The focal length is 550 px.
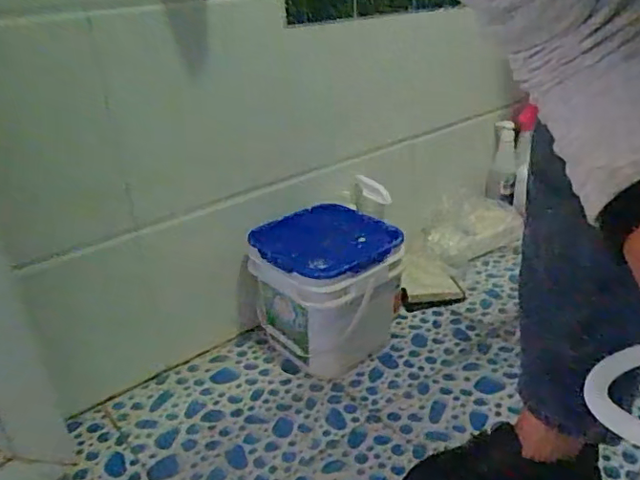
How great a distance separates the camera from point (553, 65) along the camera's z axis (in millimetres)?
352

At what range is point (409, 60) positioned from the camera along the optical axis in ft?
4.10

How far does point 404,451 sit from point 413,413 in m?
0.08

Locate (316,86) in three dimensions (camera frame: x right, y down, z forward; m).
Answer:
(-0.007, -0.327, 1.163)

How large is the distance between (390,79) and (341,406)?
0.74 m

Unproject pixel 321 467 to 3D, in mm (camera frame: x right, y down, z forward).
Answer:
(2, 310, 744)

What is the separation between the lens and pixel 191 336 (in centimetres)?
117.7

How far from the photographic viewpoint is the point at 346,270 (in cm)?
83.0

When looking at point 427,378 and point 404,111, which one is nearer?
point 427,378

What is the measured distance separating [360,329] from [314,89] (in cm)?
54.9

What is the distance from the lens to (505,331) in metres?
1.00

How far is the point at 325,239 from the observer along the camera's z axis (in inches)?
35.03

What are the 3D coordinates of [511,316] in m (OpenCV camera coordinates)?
(0.366, 0.147, 1.042)

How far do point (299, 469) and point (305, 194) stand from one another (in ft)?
1.75

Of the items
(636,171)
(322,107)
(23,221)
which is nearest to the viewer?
(636,171)

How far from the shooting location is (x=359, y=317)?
2.785 feet

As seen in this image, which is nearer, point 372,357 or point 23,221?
point 23,221

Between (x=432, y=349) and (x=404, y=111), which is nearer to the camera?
(x=432, y=349)

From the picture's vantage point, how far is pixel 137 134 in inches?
33.08

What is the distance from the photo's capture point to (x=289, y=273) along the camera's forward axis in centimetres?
83.0

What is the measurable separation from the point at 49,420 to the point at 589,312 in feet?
2.28

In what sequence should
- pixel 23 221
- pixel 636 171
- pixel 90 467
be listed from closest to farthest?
pixel 636 171 < pixel 23 221 < pixel 90 467

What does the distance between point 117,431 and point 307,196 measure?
0.54 m
